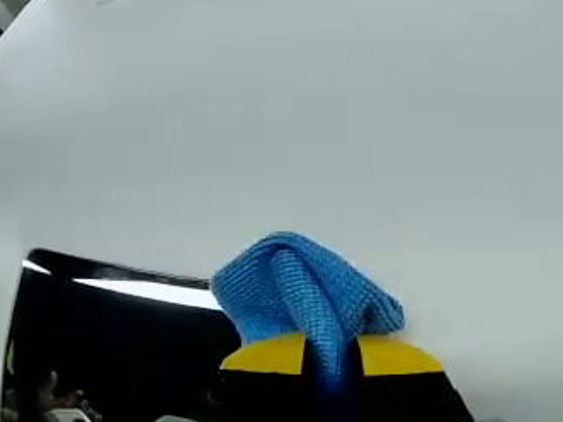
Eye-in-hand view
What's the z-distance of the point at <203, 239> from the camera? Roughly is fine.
176 mm

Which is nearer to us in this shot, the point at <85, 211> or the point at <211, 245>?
the point at <211, 245>

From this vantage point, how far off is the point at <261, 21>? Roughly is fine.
241 mm

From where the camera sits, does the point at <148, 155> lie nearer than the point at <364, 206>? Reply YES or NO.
NO

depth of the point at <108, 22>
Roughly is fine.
328 mm

